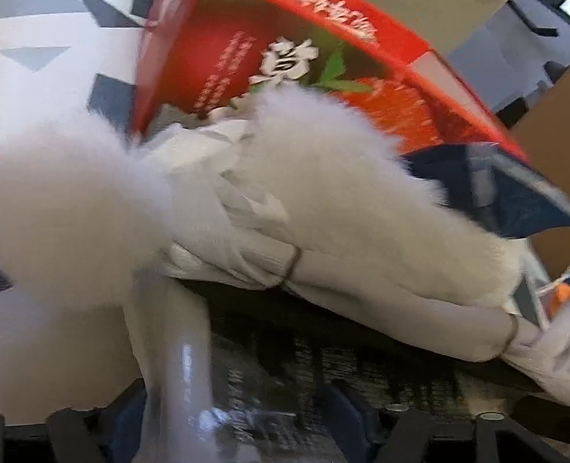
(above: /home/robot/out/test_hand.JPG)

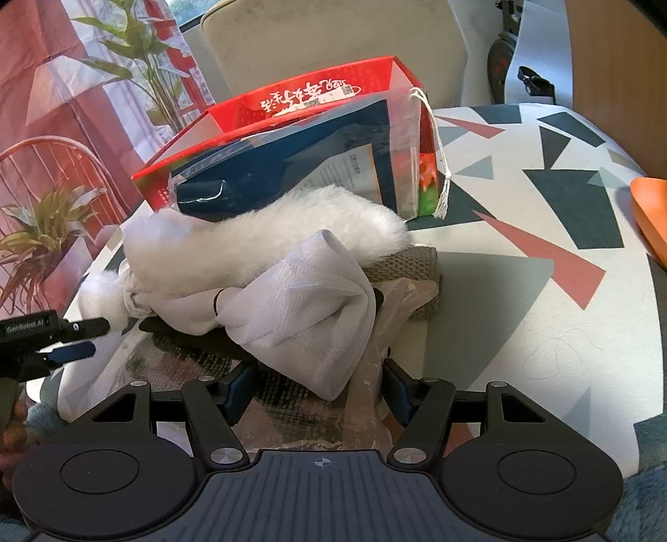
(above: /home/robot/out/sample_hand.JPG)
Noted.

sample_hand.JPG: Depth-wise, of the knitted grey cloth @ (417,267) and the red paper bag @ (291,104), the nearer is the knitted grey cloth.
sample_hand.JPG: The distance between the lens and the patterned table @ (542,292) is 197 mm.
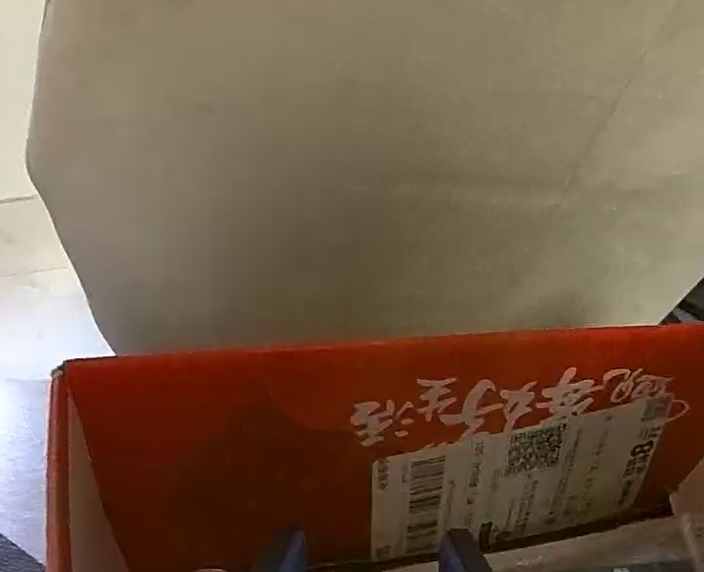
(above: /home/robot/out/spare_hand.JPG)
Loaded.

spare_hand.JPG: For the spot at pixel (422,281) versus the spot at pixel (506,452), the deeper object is the spot at pixel (422,281).
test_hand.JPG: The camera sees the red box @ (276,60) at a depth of 239 mm.
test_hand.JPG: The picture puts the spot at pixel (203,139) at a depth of 175 mm.
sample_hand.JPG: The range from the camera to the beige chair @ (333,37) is 381 mm.
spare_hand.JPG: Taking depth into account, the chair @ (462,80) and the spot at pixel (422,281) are 123 mm apart.
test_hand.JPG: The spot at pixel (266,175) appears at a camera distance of 175 mm.
